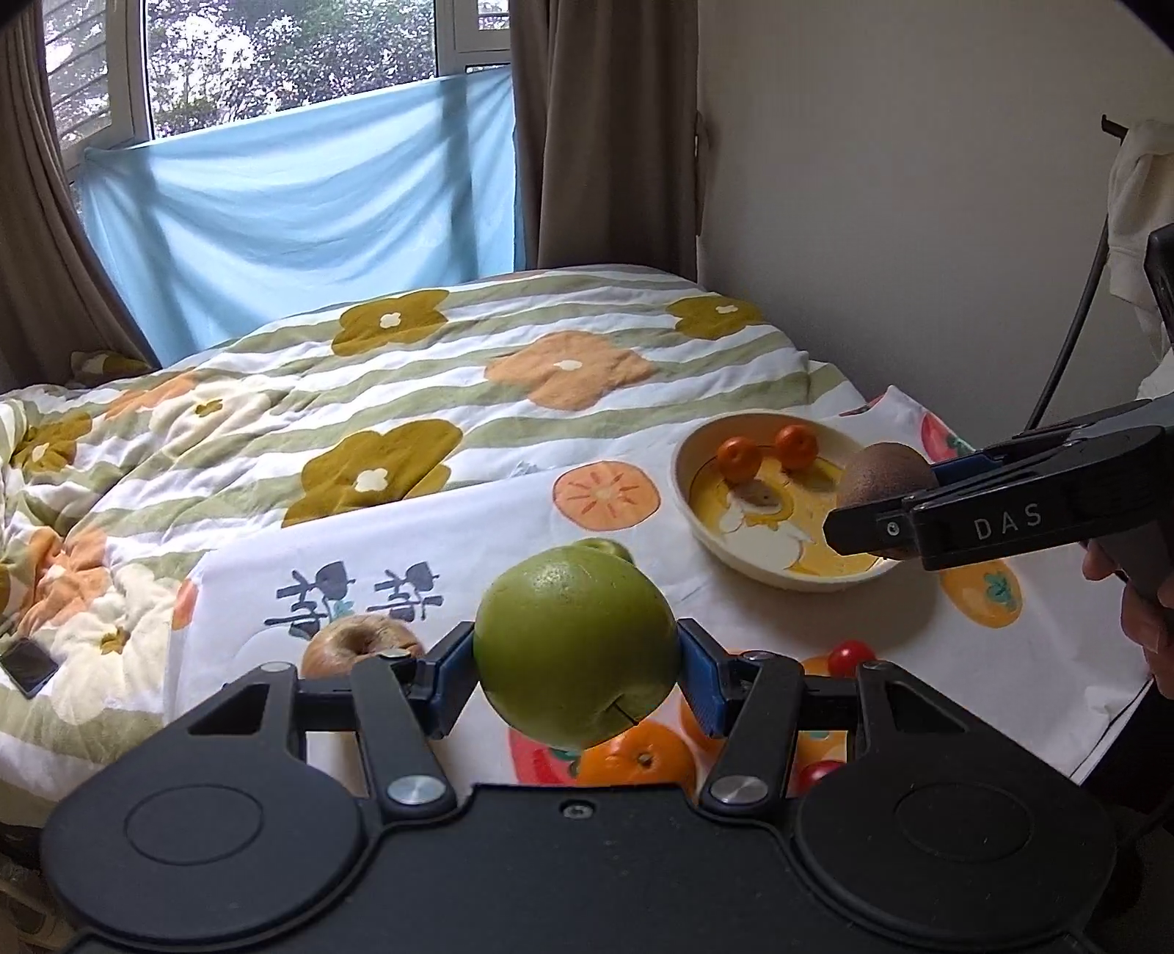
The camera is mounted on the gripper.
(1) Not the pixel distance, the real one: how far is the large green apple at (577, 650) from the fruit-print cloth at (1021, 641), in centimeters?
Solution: 40.0 cm or so.
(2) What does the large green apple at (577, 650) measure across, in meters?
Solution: roughly 0.048 m
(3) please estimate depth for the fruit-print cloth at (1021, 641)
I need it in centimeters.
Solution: Estimated at 31.1 cm.
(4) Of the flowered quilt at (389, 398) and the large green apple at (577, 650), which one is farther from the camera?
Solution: Looks like the flowered quilt.
